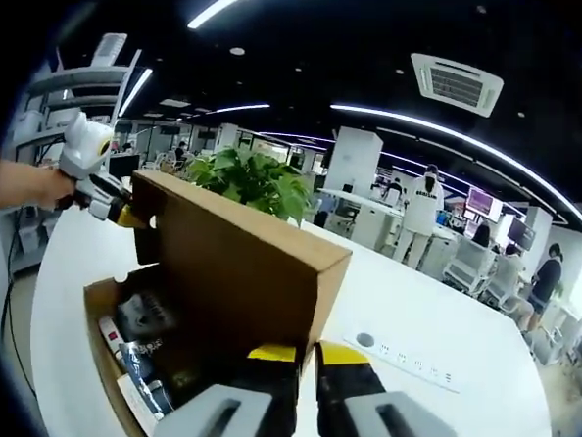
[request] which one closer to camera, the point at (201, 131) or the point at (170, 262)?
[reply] The point at (170, 262)
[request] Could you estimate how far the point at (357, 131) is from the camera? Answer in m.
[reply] 5.04 m
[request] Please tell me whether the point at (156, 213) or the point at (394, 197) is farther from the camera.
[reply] The point at (394, 197)
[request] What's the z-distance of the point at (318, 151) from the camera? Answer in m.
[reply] 5.77 m
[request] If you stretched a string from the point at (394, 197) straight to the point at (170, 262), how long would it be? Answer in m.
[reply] 5.13 m
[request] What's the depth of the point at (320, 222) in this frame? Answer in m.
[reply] 3.86 m
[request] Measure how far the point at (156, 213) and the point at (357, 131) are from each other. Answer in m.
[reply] 5.67 m
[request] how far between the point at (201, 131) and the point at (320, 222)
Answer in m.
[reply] 5.09 m
